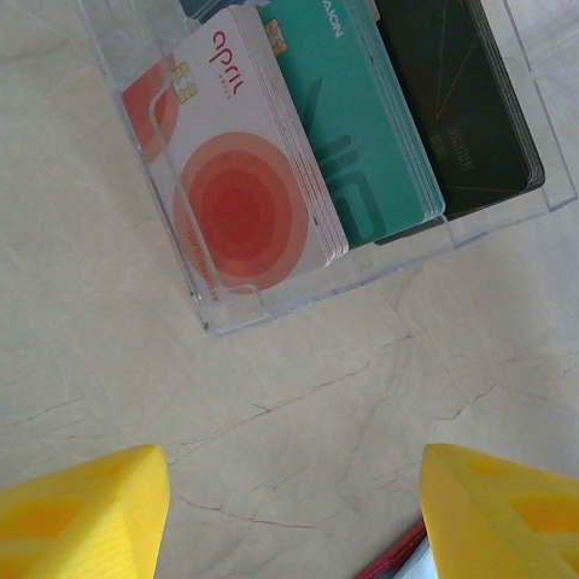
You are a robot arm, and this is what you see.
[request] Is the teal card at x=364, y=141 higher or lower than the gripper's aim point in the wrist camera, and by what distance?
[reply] up 0.049 m
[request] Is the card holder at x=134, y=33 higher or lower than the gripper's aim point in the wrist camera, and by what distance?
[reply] up 0.082 m
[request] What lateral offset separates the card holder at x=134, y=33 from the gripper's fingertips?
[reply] left 0.060 m
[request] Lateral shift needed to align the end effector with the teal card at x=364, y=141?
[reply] right 0.023 m
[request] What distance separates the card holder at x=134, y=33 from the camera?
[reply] approx. 0.180 m
